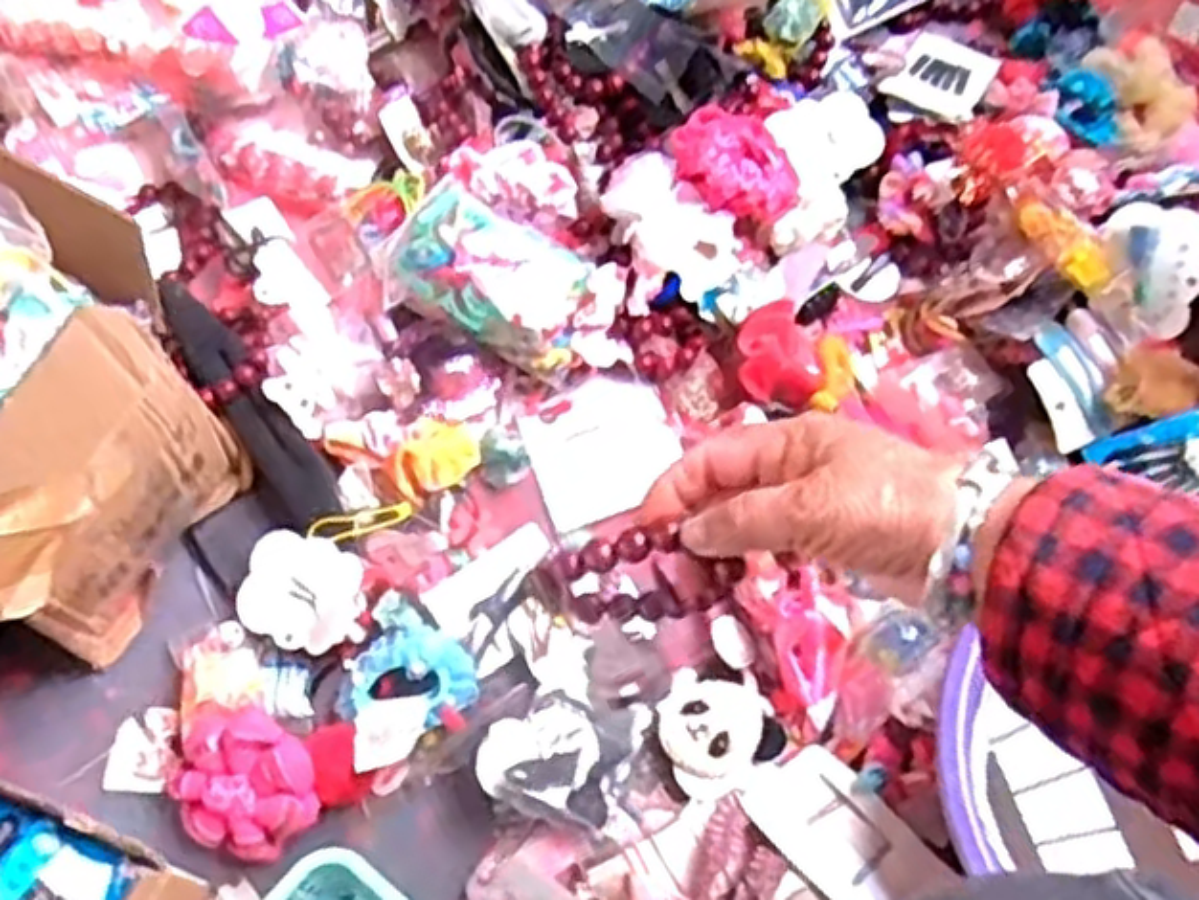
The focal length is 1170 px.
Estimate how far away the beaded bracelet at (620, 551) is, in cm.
49.3
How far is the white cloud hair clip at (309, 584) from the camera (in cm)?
70.7
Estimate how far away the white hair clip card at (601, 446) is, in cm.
79.2
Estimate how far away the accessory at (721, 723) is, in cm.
70.3
